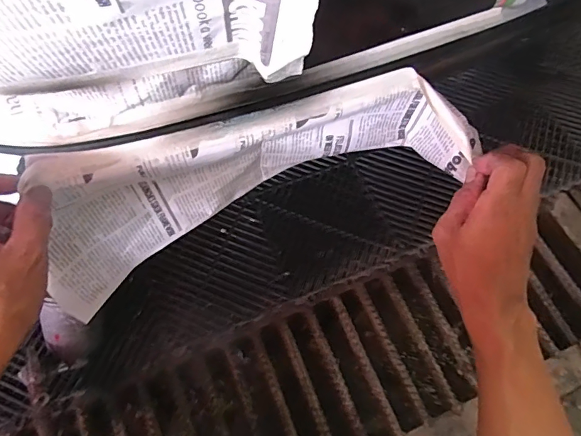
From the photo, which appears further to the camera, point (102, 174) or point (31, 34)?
point (102, 174)

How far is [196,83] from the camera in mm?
370

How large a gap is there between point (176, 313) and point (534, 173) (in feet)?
1.706

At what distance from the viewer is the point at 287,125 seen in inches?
15.76

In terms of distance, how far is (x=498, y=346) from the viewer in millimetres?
351

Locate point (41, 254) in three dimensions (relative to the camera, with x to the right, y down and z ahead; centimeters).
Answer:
(-17.9, 2.6, 31.4)

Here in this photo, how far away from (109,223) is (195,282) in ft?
0.916

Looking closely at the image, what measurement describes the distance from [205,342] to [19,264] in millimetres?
402

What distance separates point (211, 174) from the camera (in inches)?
18.26

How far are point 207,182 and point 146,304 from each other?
296 millimetres

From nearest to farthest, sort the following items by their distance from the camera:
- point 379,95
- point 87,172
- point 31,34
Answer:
point 31,34 < point 87,172 < point 379,95

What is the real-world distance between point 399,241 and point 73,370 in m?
0.533

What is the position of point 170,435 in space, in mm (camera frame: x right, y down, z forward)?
(-200, 363, 729)

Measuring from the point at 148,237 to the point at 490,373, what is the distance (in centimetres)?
34.9

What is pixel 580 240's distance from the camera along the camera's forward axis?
0.754 metres

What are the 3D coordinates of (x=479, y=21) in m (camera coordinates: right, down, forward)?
(0.187, -0.195, 0.432)

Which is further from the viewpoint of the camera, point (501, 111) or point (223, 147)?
point (501, 111)

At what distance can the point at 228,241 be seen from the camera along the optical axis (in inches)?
28.30

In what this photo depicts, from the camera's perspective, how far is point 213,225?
0.724 m

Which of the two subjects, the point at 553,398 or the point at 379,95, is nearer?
the point at 553,398

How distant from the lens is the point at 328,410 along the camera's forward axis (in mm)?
709

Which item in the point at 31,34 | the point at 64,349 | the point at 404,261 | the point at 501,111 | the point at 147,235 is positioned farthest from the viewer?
the point at 501,111

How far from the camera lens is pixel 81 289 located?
1.404 ft
